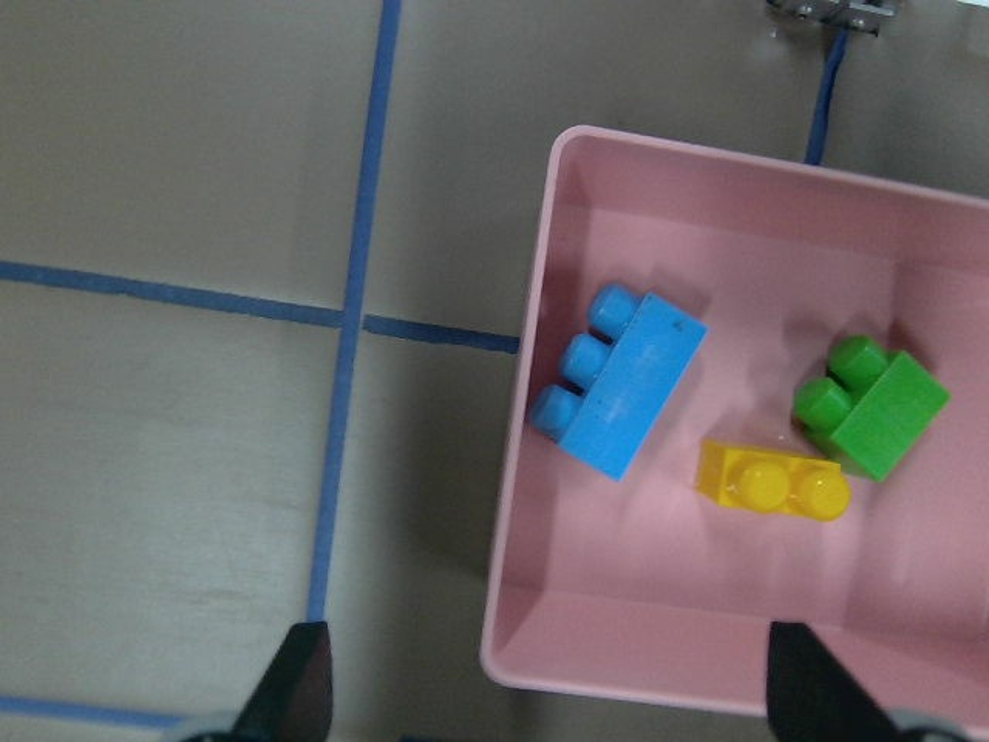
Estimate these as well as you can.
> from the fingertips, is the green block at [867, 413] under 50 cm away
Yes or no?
yes
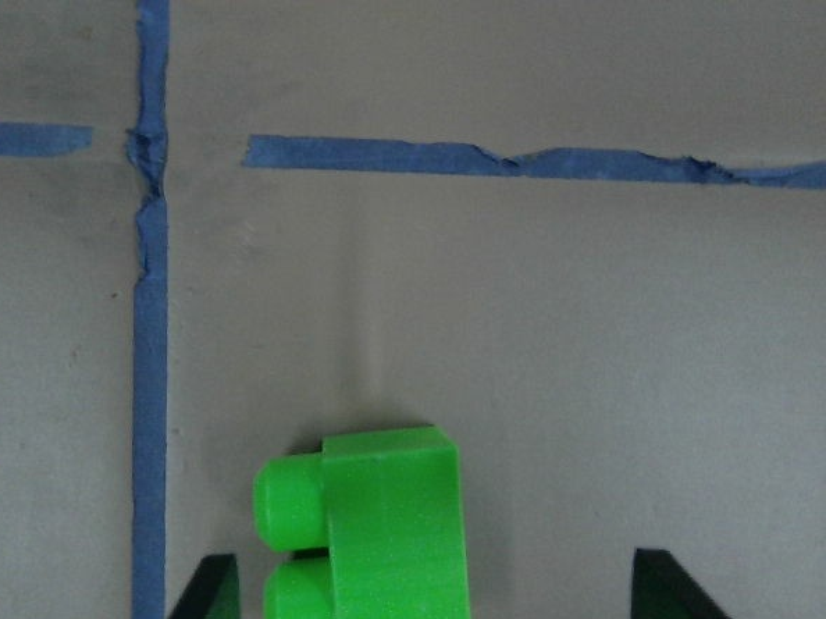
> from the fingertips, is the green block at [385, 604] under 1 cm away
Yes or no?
no
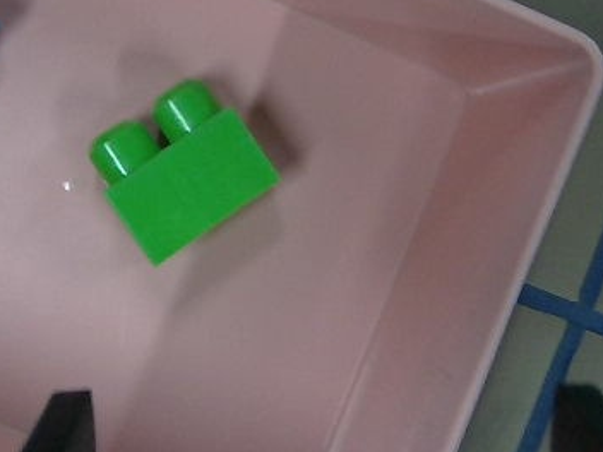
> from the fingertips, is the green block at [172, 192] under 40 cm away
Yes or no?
yes
